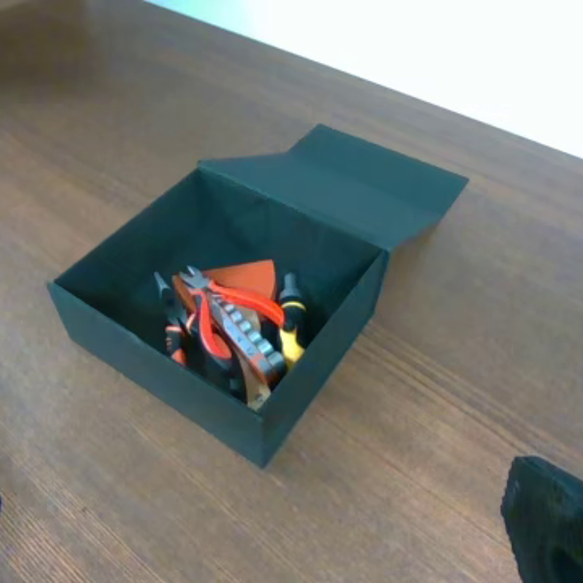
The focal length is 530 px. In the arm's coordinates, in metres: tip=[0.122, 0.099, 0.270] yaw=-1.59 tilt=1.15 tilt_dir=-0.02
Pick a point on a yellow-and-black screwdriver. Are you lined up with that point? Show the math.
Yellow-and-black screwdriver: at (292, 302)
Going straight down, the gripper lands: below the picture
Offset right in the picture: about 0.034 m
Offset up in the picture: about 0.262 m
Picture right, in the arm's axes = (cos(yaw), sin(yaw)) = (cos(-1.59), sin(-1.59)) = (-0.019, -1.000)
Picture up, in the arm's axes = (-sin(yaw), cos(yaw)) = (1.000, -0.019)
Move = offset right * picture right + offset up * picture up = 0.034 * (-0.019, -1.000) + 0.262 * (1.000, -0.019) = (0.261, -0.039) m
New position = tip + move = (0.122, 0.099) + (0.261, -0.039) = (0.383, 0.060) m
Length of the move = sqrt(0.261^2 + (-0.039)^2) = 0.264 m
Lined up (within 0.02 m)? 0.264 >= 0.02, so no
